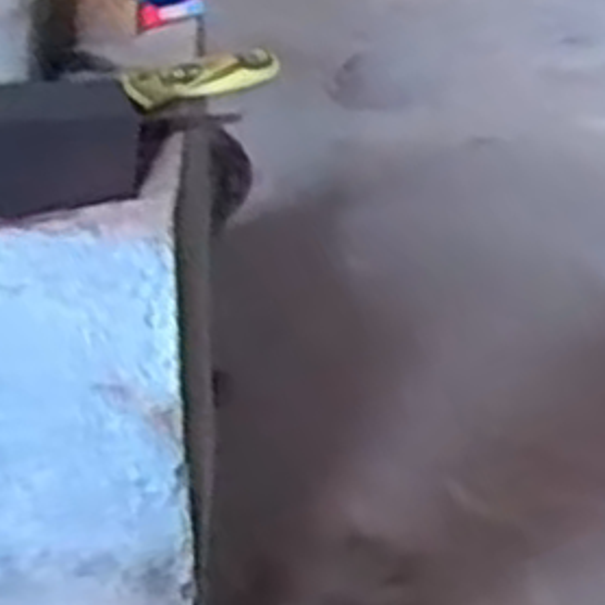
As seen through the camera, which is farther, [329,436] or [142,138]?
[329,436]

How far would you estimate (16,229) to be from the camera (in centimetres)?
86.2

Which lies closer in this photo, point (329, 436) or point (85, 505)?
point (85, 505)

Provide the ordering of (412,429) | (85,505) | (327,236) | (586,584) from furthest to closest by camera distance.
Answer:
1. (327,236)
2. (412,429)
3. (586,584)
4. (85,505)

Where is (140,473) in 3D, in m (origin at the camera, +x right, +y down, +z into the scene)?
(-0.098, 0.104, 0.952)

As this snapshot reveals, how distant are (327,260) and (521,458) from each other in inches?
12.44

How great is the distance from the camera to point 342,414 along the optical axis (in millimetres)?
1414

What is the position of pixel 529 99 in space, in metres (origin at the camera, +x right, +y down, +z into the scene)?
(0.280, -0.251, 1.956)

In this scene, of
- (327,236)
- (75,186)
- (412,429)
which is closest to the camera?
(75,186)

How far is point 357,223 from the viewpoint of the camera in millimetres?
1682

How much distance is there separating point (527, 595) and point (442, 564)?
7.2cm

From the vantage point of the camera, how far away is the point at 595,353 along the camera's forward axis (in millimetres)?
1540

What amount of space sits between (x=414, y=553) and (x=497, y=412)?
0.679ft

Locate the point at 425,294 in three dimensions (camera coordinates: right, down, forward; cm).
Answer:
(12.1, -0.8, 157.4)

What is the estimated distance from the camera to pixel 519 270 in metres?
1.624

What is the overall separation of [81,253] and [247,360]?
2.011 ft

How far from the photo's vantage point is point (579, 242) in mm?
1680

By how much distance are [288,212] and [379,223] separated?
3.95 inches

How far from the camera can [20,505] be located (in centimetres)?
96.3

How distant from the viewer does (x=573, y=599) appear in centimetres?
124.9

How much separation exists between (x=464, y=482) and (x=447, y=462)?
2.8 centimetres

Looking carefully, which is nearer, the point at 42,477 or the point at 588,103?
the point at 42,477

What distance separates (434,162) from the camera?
1809mm
